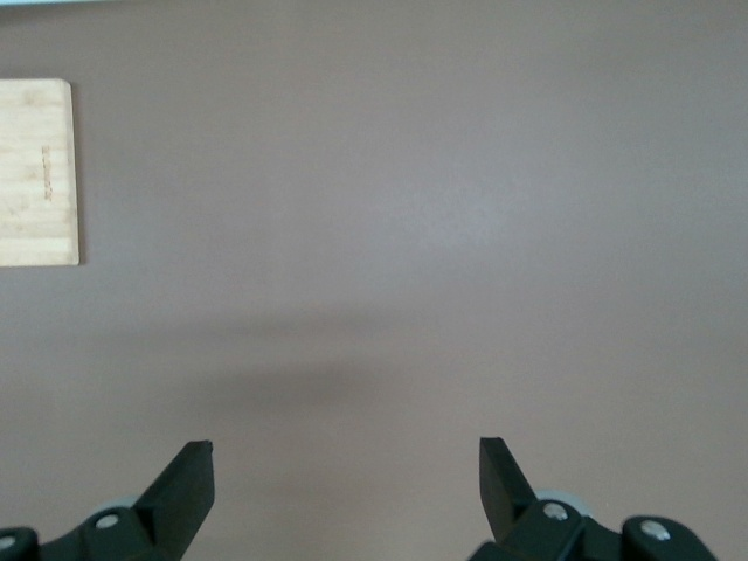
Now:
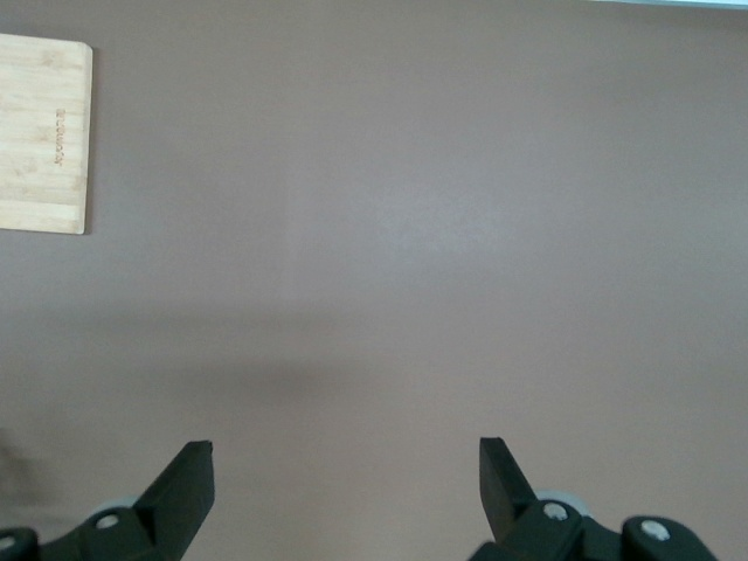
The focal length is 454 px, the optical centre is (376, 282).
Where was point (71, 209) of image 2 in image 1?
[64, 242]
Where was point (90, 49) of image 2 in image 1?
[68, 85]
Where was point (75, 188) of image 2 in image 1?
[66, 221]
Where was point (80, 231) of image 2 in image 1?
[75, 262]
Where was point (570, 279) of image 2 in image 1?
[569, 265]
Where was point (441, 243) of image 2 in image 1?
[429, 240]
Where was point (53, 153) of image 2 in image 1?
[42, 189]
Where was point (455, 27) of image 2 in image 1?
[423, 18]
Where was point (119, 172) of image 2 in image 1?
[107, 201]
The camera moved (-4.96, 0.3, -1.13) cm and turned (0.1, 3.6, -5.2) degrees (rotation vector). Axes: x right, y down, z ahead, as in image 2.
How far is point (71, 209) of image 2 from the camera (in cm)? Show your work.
In image 1: (64, 242)
Lens distortion: small
With the camera's turn undone = (64, 242) rotated by (-0.1, -3.6, 5.2) degrees = (25, 210)
Parallax in x = 25 − 71 = -46 px
Pixels from centre = 25 − 376 = -351 px
Depth = (focal length × move right − pixels from centre × move ahead) ÷ parallax = (454 × (-4.96) − (-351) × (-1.13)) ÷ (-46) = (-2251.84 − 396.63) ÷ (-46) = -2648.47 ÷ (-46) = 57.6 cm
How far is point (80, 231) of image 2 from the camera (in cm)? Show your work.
In image 1: (75, 262)
Lens distortion: small
With the camera's turn undone = (75, 262) rotated by (-0.1, -3.6, 5.2) degrees = (35, 232)
Parallax in x = 35 − 80 = -45 px
Pixels from centre = 35 − 376 = -341 px
Depth = (focal length × move right − pixels from centre × move ahead) ÷ parallax = (454 × (-4.96) − (-341) × (-1.13)) ÷ (-45) = (-2251.84 − 385.33) ÷ (-45) = -2637.17 ÷ (-45) = 58.6 cm
